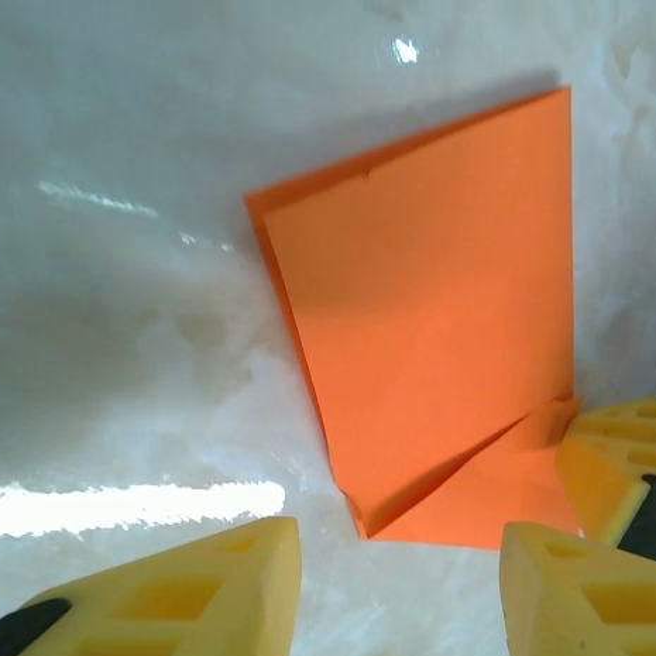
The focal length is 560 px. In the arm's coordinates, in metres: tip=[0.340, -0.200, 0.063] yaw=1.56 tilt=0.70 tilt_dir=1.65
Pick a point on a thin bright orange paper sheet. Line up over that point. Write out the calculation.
Thin bright orange paper sheet: pixel (421, 253)
Where the gripper would land: (268, 429)
Error right in the picture ~ 0.044 m
Error up in the picture ~ 0.035 m
Picture right, in the arm's axes = (cos(yaw), sin(yaw)) = (cos(1.56), sin(1.56)) = (0.011, 1.000)
Picture up, in the arm's axes = (-sin(yaw), cos(yaw)) = (-1.000, 0.011)
Move = error right * picture right + error up * picture up = 0.044 * (0.011, 1.000) + 0.035 * (-1.000, 0.011) = (-0.035, 0.044) m
New position = tip + move = (0.340, -0.200) + (-0.035, 0.044) = (0.305, -0.156) m
Distance to move = sqrt((-0.035)**2 + 0.044**2) = 0.056 m
Lined up before moving (within 0.02 m)? 0.056 >= 0.02, so no
